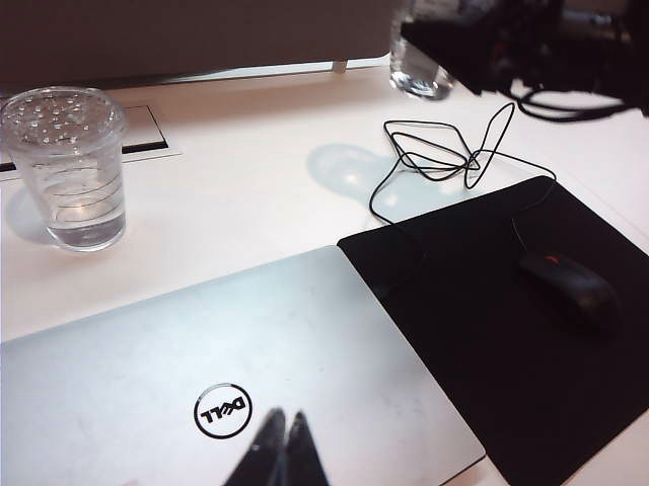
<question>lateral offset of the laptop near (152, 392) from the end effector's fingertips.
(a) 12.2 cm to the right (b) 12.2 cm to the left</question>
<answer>b</answer>
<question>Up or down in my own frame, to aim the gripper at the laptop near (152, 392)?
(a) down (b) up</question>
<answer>a</answer>
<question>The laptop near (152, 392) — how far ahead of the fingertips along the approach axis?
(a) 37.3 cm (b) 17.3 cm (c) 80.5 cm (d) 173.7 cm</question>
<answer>b</answer>
